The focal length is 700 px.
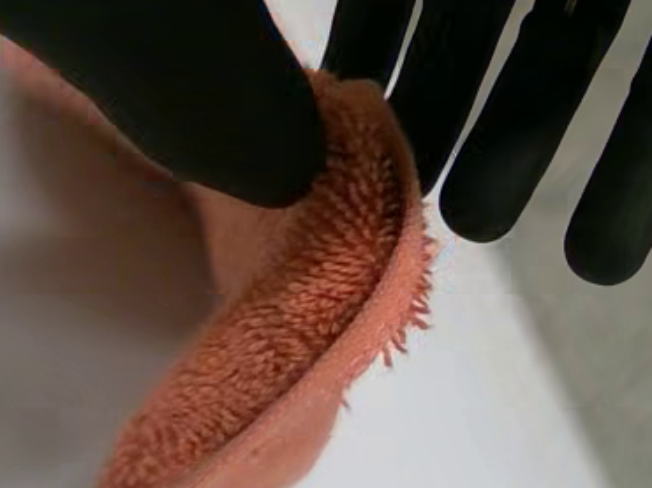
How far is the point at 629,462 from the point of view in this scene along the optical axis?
60.8cm

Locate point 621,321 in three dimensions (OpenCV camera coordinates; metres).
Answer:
(0.265, 0.070, 0.600)

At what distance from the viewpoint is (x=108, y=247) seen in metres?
0.275

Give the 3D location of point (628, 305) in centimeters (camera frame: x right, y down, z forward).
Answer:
(26.9, 5.5, 59.5)

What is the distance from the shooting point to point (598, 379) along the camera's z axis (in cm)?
61.4

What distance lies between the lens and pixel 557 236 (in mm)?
622

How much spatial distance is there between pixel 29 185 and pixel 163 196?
0.061 m

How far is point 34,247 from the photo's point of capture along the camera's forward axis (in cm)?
25.1

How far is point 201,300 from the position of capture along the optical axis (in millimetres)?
302

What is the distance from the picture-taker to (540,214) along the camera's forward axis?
2.060 ft

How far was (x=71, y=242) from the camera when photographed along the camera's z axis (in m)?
0.263

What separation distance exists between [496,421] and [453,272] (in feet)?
0.428

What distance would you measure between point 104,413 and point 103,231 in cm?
7.3

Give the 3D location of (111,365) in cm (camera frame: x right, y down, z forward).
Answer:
(-7.5, 4.3, 25.1)

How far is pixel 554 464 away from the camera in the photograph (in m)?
0.544

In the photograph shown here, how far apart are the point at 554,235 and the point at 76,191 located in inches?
18.20
